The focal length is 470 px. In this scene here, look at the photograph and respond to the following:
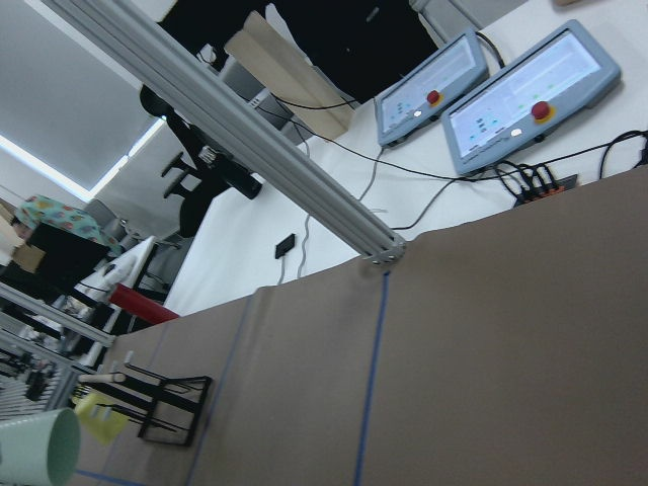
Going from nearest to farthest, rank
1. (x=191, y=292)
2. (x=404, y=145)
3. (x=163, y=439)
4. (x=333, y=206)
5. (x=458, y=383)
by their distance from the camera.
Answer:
(x=458, y=383)
(x=333, y=206)
(x=163, y=439)
(x=404, y=145)
(x=191, y=292)

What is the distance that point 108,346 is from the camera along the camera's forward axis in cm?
153.8

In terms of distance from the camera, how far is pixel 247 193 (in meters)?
1.62

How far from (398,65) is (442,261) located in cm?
115.9

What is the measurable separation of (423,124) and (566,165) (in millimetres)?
404

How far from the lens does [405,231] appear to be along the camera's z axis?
0.93 m

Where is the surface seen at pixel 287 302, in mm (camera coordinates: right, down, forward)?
(-71, 117, 894)

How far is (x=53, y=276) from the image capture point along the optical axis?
2194 mm

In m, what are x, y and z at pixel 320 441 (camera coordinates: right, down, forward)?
(-0.005, 0.273, 0.634)

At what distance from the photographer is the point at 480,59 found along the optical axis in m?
1.01

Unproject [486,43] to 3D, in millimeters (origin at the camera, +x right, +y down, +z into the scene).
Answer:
(376, -460, 1081)

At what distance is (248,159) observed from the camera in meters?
0.61

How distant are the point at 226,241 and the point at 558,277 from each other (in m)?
1.23

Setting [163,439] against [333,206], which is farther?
[163,439]

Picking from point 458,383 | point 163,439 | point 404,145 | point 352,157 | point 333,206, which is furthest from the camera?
point 352,157

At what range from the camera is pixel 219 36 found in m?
1.25

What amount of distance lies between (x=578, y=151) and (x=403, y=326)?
391mm

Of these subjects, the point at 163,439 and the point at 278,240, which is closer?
the point at 163,439

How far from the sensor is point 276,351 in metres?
0.83

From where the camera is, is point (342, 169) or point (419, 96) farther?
point (342, 169)

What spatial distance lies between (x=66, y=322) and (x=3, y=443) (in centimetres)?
107.4

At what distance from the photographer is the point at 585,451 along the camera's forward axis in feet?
1.32

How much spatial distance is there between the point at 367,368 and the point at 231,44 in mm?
990
